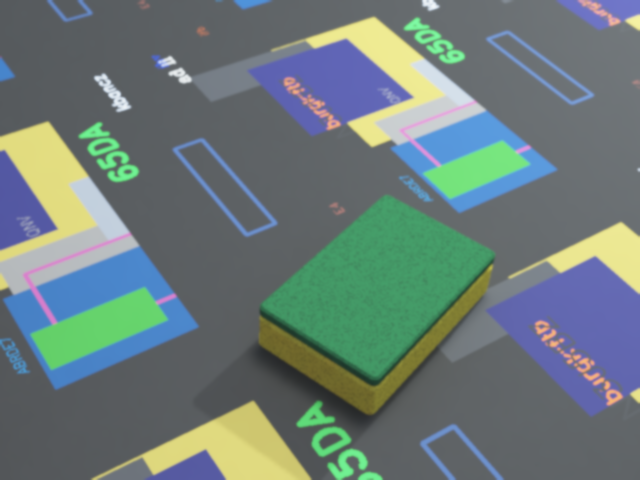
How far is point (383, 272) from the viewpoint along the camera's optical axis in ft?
1.457

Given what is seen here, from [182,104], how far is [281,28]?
95mm

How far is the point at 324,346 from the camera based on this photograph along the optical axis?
41.3cm

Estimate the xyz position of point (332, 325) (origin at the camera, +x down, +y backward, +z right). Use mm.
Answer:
(35, -421, 5)

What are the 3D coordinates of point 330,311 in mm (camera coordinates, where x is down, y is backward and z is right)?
(30, -426, 4)

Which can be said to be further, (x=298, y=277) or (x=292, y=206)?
(x=292, y=206)

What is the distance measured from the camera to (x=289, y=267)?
479 mm

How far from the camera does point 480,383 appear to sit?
0.436 m

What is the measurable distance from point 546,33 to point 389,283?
0.266m

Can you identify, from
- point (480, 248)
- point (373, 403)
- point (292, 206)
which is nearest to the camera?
point (373, 403)

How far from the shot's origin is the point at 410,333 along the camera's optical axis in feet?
1.379

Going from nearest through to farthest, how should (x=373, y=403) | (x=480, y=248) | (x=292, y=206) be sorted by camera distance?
(x=373, y=403), (x=480, y=248), (x=292, y=206)

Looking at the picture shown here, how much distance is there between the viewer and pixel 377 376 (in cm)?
40.4

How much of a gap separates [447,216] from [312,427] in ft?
0.473

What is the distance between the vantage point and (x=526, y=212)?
0.515 meters

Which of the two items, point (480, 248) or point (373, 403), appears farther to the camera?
point (480, 248)

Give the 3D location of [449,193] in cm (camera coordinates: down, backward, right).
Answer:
(-2.4, -52.2, 6.5)

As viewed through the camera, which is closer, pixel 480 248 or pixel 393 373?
pixel 393 373

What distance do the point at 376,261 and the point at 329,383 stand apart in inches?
2.33

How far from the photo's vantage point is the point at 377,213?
0.471 meters

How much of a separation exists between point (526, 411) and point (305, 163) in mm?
179

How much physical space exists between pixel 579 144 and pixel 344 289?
191 mm

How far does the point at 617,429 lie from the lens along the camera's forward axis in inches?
16.65
